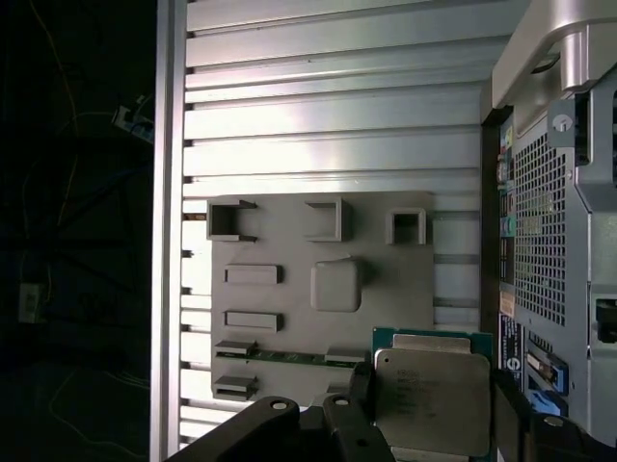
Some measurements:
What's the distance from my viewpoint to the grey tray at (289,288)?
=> 0.374m
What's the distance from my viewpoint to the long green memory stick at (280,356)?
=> 0.363m
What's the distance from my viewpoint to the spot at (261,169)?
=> 0.390m
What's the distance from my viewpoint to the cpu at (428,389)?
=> 0.153m
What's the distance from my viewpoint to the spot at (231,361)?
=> 0.384m
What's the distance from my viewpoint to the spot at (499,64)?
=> 0.267m
